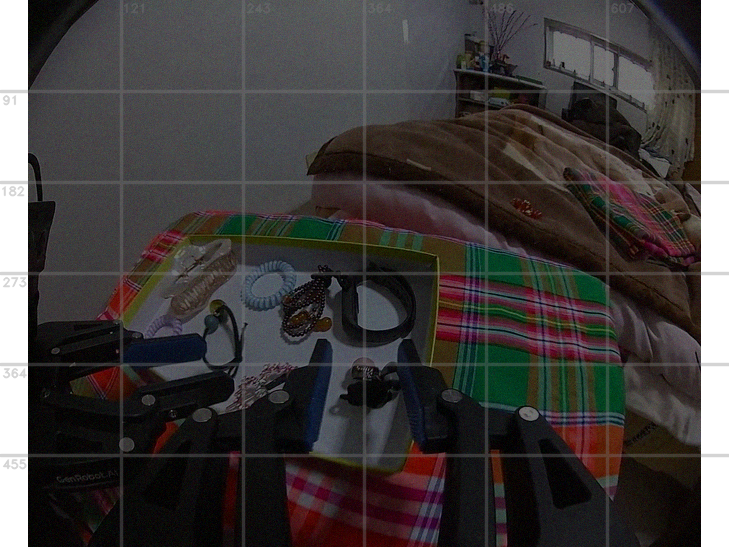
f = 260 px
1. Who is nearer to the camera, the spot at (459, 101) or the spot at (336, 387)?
The spot at (336, 387).
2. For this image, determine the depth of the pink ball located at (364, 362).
15.5cm.
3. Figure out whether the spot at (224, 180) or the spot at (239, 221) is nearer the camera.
The spot at (239, 221).
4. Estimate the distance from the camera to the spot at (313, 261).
22.5cm.
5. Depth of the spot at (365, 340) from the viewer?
17.4cm.
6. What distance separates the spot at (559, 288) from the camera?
19.0cm.
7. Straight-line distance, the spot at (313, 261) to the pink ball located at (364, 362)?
10.7cm.
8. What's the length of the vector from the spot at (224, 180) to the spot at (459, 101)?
188.6cm.
